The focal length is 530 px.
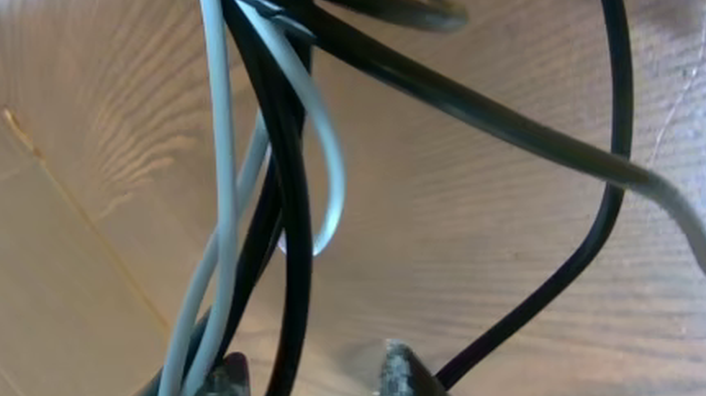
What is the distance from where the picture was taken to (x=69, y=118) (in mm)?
557

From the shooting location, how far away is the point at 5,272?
0.705m

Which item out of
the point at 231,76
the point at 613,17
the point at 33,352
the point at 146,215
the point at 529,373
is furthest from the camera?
the point at 33,352

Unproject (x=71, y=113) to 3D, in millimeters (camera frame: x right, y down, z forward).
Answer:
(-303, -91, 545)

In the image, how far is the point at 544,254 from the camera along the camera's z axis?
22.4 centimetres

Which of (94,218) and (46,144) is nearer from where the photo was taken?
(46,144)

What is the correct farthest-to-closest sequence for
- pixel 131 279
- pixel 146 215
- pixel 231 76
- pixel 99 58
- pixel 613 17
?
1. pixel 131 279
2. pixel 146 215
3. pixel 99 58
4. pixel 231 76
5. pixel 613 17

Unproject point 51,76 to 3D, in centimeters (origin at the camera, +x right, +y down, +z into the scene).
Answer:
(-30.8, -12.5, 51.7)

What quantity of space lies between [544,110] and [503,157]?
0.028 meters

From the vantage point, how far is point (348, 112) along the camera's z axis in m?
0.253

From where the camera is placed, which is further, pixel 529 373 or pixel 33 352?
pixel 33 352

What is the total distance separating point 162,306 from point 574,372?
64.9cm

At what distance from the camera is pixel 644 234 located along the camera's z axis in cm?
19.0

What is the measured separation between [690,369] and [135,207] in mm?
525

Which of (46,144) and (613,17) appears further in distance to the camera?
(46,144)

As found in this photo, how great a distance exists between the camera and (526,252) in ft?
0.756

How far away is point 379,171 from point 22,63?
19.87 inches

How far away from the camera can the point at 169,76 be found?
351 millimetres

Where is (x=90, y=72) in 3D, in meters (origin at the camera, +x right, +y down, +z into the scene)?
(-0.226, -0.108, 0.440)

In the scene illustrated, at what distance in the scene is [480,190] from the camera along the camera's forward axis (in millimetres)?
227

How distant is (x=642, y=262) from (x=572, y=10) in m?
0.093

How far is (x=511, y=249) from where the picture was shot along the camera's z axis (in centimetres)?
23.4

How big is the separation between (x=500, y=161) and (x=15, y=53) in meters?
0.571
